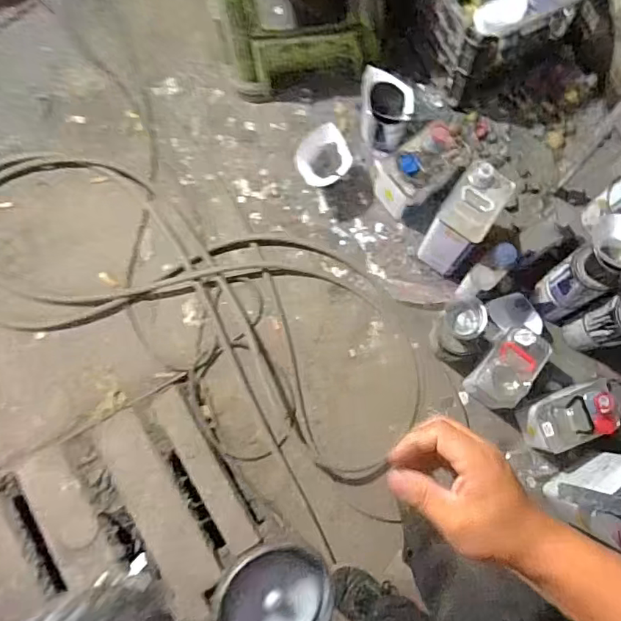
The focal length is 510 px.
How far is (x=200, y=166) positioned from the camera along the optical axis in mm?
1409

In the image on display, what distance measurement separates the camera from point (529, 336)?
41.14 inches

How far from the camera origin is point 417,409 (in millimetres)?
1240

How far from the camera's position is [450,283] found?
1.27 metres

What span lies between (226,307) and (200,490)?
0.43 metres

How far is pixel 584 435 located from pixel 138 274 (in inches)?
44.03

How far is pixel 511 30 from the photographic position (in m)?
1.14

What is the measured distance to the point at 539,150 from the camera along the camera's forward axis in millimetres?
1363

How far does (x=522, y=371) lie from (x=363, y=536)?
55.2 cm

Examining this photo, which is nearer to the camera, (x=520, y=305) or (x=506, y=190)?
(x=506, y=190)

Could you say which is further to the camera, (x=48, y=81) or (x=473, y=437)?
(x=48, y=81)

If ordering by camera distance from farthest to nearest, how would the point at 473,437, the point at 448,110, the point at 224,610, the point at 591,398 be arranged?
1. the point at 448,110
2. the point at 591,398
3. the point at 224,610
4. the point at 473,437

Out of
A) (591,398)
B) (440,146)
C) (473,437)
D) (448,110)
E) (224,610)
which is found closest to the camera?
(473,437)

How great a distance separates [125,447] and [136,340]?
0.25 metres

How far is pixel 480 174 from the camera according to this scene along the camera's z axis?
3.418 ft

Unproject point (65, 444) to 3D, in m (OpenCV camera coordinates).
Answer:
(-0.534, 0.320, 1.307)

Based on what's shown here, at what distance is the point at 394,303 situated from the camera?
1.29m

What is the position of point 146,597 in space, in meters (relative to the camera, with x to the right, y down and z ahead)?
(-0.091, 0.171, 0.317)

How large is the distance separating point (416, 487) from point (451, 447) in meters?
0.04

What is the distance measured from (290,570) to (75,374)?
1.00 m

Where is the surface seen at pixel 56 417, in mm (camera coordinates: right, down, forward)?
(-556, 258, 1318)

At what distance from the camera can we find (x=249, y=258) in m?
1.34

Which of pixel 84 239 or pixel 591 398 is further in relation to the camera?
pixel 84 239
